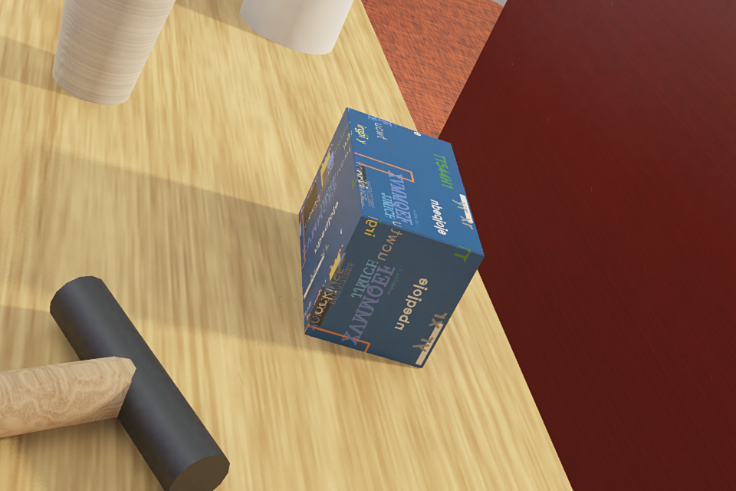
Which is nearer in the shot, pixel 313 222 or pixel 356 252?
pixel 356 252

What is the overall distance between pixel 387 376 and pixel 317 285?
0.190 feet

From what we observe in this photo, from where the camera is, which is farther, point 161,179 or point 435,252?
point 161,179

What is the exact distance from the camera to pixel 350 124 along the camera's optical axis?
61.6cm

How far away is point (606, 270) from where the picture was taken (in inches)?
47.89

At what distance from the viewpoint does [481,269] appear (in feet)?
4.87

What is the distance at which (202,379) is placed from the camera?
51.0cm

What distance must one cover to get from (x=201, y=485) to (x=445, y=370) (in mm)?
190

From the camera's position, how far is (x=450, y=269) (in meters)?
0.56

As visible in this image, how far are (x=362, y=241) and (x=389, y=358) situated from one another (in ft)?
0.24

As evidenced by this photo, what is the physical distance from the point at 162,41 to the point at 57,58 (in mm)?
129

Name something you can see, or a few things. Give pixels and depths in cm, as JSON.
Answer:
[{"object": "box", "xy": [386, 240], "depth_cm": 54.4}]

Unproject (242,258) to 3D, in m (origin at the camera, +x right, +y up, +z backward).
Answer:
(-0.067, -0.007, -0.606)

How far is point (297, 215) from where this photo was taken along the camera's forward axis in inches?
26.36

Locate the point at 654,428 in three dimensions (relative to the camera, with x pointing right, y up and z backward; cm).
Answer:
(27.3, -17.4, -107.9)

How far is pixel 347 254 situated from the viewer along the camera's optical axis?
1.792 feet

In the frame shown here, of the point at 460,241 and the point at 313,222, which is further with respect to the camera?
the point at 313,222

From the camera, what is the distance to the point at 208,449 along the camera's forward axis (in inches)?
17.09
